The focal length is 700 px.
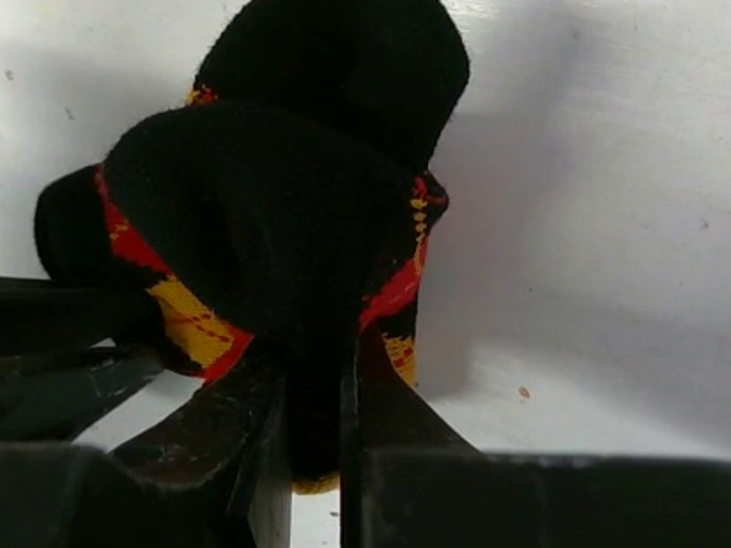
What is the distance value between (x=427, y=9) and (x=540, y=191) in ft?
0.149

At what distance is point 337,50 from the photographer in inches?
5.58

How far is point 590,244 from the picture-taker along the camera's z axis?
0.149 meters

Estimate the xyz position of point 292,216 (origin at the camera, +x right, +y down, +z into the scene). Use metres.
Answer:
(-0.014, -0.011, 0.130)

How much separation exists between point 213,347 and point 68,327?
4.6 centimetres

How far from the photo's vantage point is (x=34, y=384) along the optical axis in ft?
0.562

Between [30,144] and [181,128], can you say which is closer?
[181,128]

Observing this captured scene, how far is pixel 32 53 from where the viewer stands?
0.659ft

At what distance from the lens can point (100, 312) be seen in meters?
0.196

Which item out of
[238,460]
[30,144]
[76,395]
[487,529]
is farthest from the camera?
[30,144]

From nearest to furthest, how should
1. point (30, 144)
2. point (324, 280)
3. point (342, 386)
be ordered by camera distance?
point (342, 386), point (324, 280), point (30, 144)

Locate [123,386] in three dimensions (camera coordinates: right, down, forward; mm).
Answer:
(-66, 31, 189)

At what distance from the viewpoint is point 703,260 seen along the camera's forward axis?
0.460 ft

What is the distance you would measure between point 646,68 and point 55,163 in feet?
0.564

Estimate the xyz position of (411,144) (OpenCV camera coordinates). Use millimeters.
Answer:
(9, -27, 144)

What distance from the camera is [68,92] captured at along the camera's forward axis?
0.200 meters

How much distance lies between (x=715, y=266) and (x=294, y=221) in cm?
8.4

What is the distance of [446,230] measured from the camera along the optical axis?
16.3cm

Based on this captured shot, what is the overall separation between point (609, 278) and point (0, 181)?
7.66 inches

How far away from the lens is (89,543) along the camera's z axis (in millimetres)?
33

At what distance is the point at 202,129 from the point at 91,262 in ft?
0.272

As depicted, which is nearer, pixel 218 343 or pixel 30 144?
pixel 218 343

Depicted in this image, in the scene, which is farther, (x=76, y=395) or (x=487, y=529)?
(x=76, y=395)
